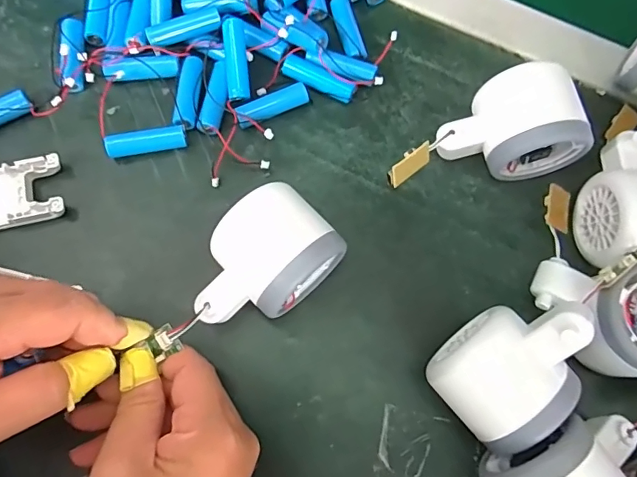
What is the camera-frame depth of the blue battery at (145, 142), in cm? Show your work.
Edges: (104, 148), (186, 135)
True size across the line of sight ~ 5.2 cm
Apparent size = sqrt((186 - 104)**2 + (148 - 135)**2) = 83 px
Focal length ~ 470 px
Distance from the camera = focal length * true size / apparent size = 470 * 5.2 / 83 = 29.4 cm
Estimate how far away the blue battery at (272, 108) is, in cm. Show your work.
Edges: (238, 119), (307, 91)
True size across the line of sight ~ 5.0 cm
Apparent size = sqrt((307 - 238)**2 + (119 - 91)**2) = 74 px
Distance from the camera = focal length * true size / apparent size = 470 * 5.0 / 74 = 31.8 cm
